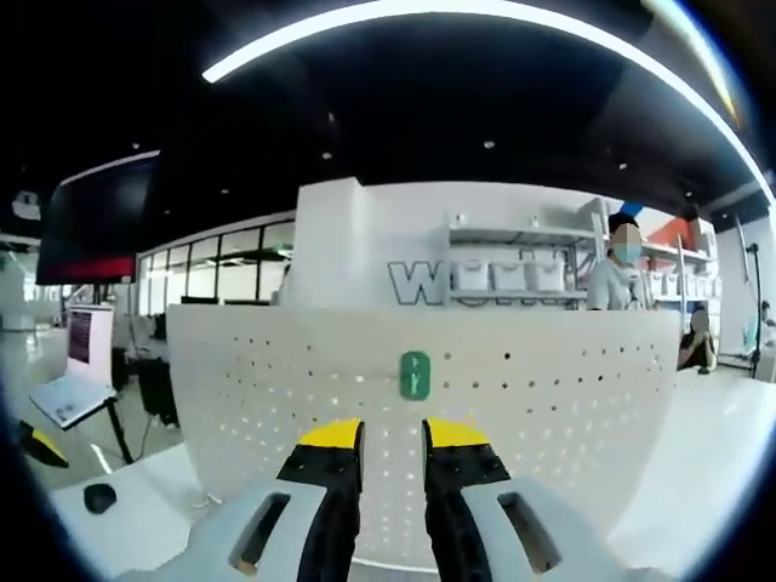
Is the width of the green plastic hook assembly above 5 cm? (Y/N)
N
